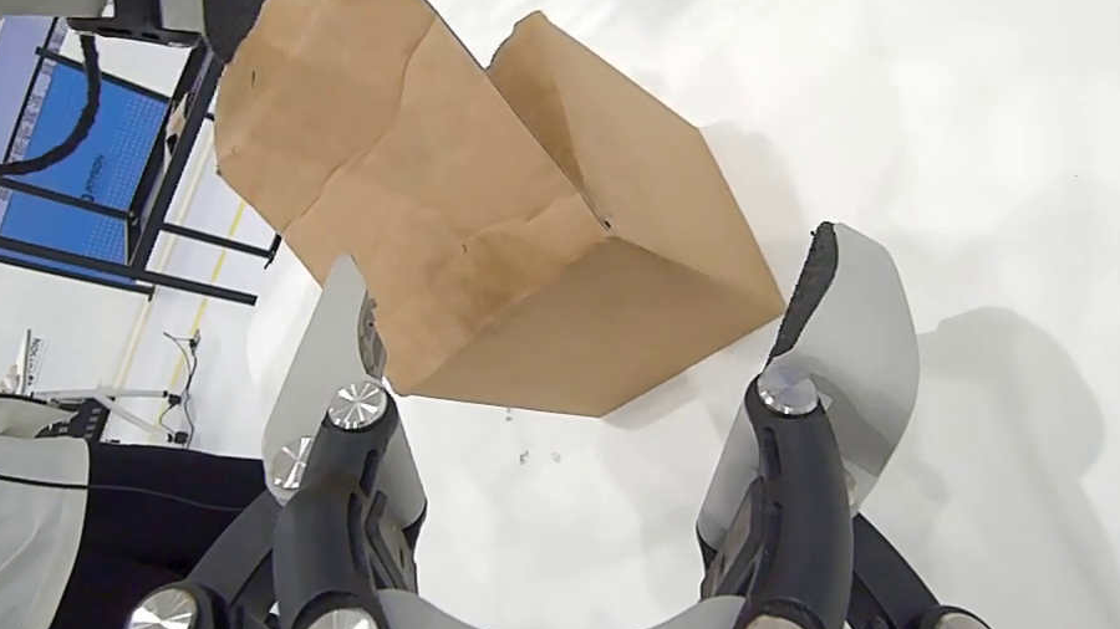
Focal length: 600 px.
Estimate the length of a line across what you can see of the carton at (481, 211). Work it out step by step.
True span: about 15.0 cm
Endpoints: (245, 37), (690, 366)
Span in the image = sqrt((690 - 245)^2 + (366 - 37)^2) = 553 px
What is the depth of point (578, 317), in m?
0.147
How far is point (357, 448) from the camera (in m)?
0.084
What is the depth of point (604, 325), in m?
0.154
